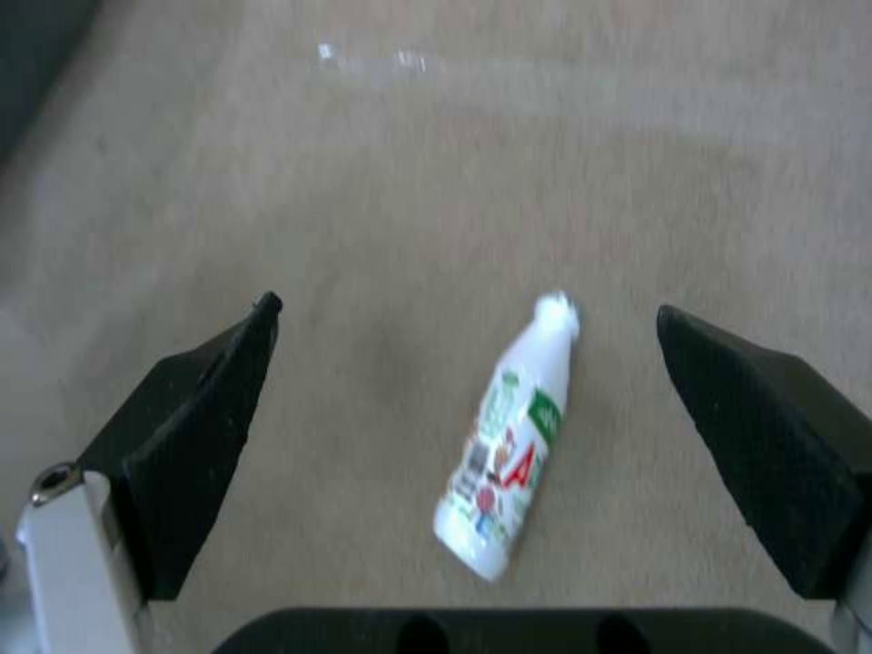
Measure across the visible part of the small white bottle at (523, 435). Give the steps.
Real size ≈ 4.6 cm
Endpoints: (476, 416), (552, 447)
Size in the image = sqrt((552 - 476)^2 + (447 - 416)^2) = 82 px
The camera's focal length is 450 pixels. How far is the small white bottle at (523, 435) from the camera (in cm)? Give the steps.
Distance = focal length * real size / size in the image = 450 * 4.6 / 82 = 25.2 cm
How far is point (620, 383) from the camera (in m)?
0.283
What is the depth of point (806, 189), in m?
0.293
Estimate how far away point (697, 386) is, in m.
0.108
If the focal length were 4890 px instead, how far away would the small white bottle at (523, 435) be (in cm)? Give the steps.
Distance = focal length * real size / size in the image = 4890 * 4.6 / 82 = 274.3 cm
